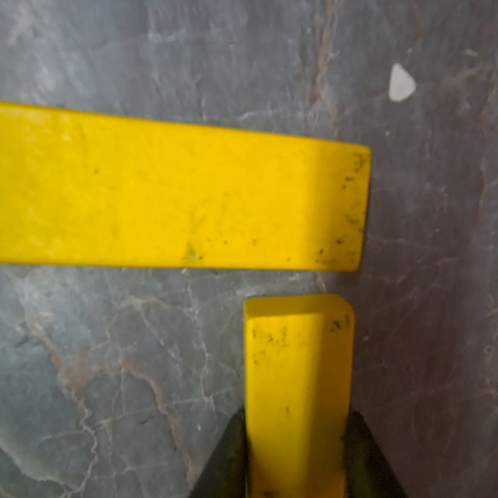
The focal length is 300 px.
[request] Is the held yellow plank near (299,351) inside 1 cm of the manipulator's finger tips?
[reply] no
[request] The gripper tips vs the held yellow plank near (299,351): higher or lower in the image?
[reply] lower
